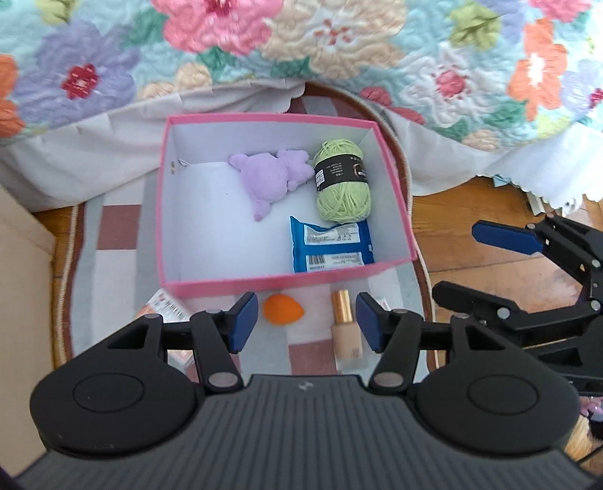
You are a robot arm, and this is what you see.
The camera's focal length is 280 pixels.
(1) Can you tell how far the pink box at x=212, y=249 is from the camera? Report lengths in m. Answer in JSON.
Solution: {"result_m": 0.366}
(2) Looking at the picture, what's the actual width of the orange sponge at x=281, y=310? Report lengths in m. Answer in JSON.
Solution: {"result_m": 0.045}
(3) How far off is the light green yarn skein at x=344, y=201 from whoever took this picture? Report lengths in m. Answer in JSON.
Solution: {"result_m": 0.373}
(4) how far is the orange sponge at x=281, y=310 from the light green yarn skein at x=344, y=201 in real life
Report lengths in m. Answer in JSON.
Solution: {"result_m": 0.163}
